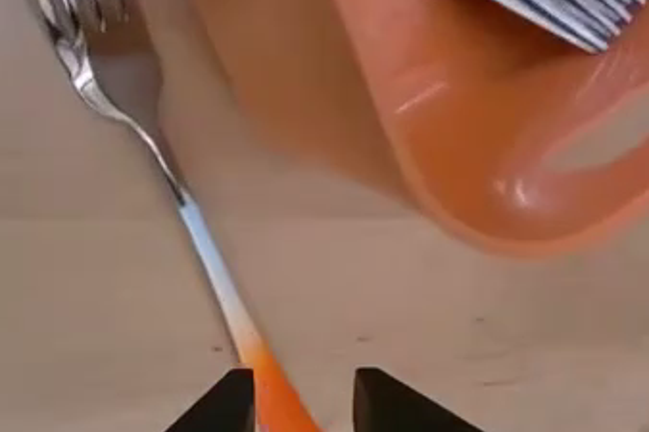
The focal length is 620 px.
Does the orange-handled fork at (198, 248) appear on the left or right relative to the tool tip?
left
The orange-handled fork at (198, 248): still ahead of the fingertips after they advance 30 millimetres in the direction they face?
yes
How far is the orange-handled fork at (198, 248) from the tool's pointing line, up or down, in the wrist camera image? Say it as you would aloud.
up: nine millimetres
